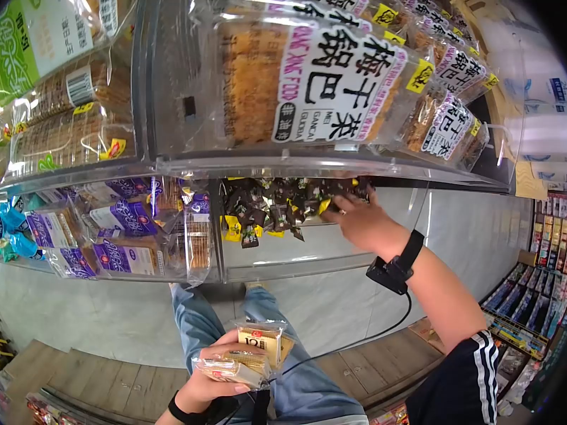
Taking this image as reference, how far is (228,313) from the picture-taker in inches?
38.26

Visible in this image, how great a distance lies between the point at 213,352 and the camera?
189 mm

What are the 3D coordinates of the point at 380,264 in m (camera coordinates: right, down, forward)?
(0.140, 0.073, 0.286)

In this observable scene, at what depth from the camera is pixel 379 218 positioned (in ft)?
1.02

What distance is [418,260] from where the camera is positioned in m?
0.24

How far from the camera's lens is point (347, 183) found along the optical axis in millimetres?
394

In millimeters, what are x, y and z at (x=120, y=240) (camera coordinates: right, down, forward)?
(-187, 32, 200)

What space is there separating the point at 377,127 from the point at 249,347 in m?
0.23

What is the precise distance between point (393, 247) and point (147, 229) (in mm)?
310

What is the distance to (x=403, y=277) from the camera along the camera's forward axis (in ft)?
0.81

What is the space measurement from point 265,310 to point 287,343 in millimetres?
566

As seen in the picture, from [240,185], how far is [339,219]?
0.572 ft

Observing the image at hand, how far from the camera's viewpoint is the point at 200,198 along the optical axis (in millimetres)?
212

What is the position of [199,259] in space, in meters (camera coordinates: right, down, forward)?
(-0.090, 0.051, 0.220)

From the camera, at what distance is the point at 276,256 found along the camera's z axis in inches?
37.79

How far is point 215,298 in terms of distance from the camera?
96.6 cm
